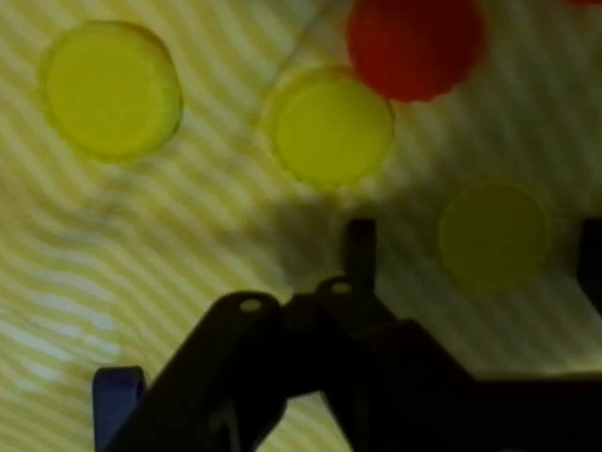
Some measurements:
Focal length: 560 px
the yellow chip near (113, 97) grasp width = 0.032 m
